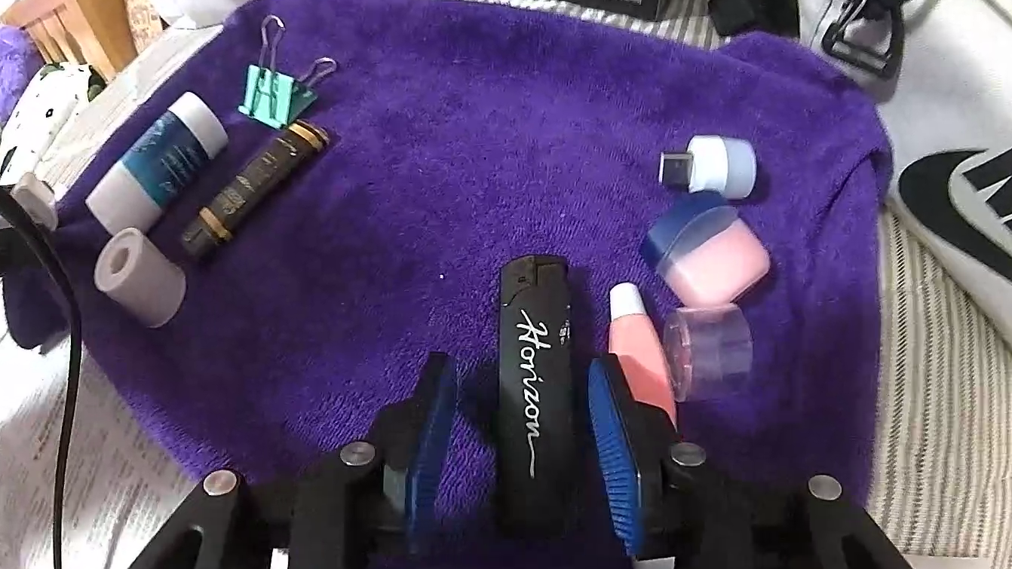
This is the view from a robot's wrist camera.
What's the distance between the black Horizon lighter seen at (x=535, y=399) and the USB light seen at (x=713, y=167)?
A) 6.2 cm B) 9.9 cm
B)
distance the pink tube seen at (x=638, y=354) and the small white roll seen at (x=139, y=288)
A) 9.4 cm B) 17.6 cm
B)
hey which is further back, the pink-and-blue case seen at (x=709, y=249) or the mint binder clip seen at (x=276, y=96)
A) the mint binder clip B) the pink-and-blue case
A)
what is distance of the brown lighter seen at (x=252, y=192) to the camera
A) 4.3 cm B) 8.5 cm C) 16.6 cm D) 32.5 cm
C)
